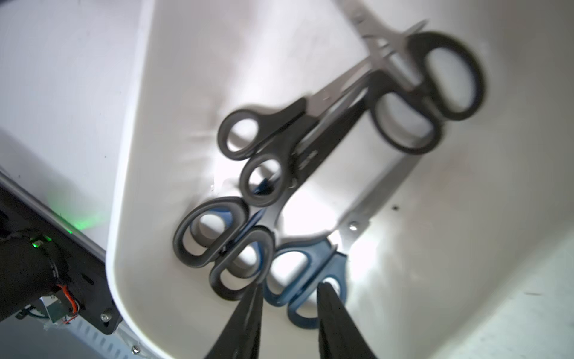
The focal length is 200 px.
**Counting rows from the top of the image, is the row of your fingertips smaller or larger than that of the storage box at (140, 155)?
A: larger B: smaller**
A: larger

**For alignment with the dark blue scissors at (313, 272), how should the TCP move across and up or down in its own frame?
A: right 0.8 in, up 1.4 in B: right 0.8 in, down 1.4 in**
B: right 0.8 in, down 1.4 in

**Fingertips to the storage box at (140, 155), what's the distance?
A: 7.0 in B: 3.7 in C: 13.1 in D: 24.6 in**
B: 3.7 in

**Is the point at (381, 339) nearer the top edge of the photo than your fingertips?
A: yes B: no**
B: no

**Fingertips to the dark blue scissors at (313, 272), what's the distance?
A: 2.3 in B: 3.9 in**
A: 2.3 in

